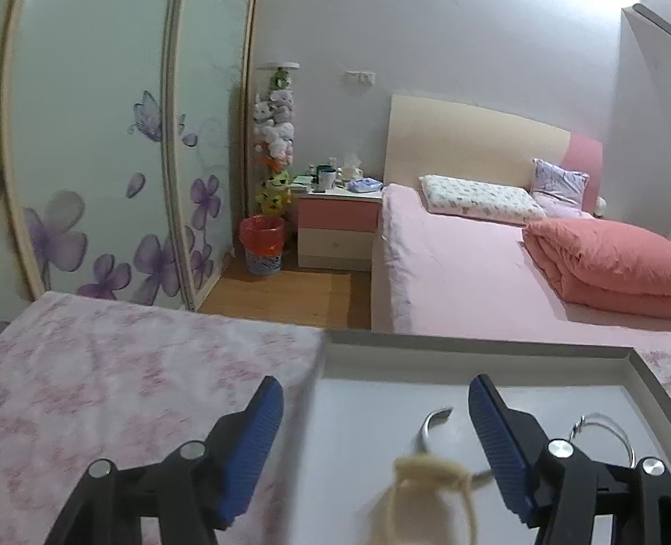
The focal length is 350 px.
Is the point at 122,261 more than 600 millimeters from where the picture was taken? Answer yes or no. Yes
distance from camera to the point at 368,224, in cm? 183.3
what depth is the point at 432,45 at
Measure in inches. 65.1
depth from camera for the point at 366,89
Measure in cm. 182.9
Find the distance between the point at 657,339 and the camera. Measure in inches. 30.9
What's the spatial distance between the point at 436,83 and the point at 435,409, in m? 2.018
